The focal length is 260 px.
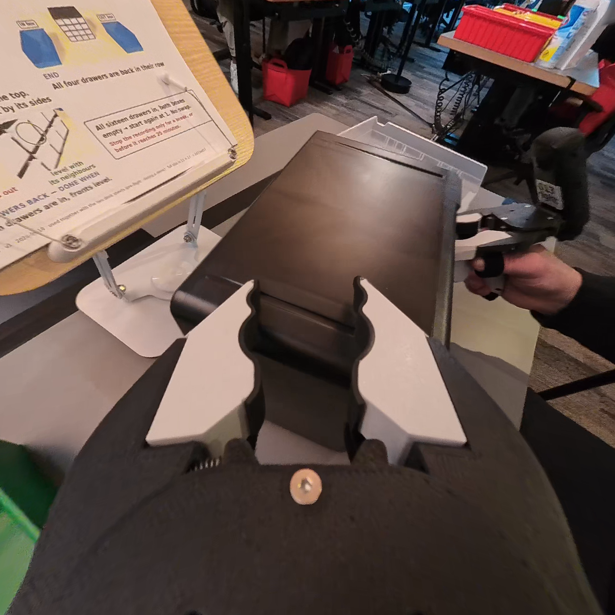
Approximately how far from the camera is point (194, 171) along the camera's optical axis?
266 millimetres

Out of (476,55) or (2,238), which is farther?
(476,55)

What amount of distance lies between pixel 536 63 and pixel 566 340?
53.54 inches

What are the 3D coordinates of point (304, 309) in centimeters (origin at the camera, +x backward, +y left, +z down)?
(-15.3, 0.2, 0.1)

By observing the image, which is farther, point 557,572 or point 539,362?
point 539,362

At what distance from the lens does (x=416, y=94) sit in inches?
126.12

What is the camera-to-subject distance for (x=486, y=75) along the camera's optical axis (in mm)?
1324

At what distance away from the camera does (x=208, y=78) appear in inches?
12.00

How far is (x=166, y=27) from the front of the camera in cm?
27.3

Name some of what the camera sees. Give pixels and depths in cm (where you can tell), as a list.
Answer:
- black cabinet (349,226): 19.9 cm
- clear bin (416,146)
- instruction board (100,116): 23.0 cm

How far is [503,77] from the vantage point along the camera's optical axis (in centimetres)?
128.9

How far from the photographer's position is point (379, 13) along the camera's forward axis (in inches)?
120.11

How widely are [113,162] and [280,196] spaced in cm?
16.0

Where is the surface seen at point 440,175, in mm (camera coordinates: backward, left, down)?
(-262, -135, -134)

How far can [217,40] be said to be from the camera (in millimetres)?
3237

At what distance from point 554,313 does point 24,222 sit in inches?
21.59

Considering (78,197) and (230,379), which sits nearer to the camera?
(230,379)

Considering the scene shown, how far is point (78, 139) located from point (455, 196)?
0.34 m
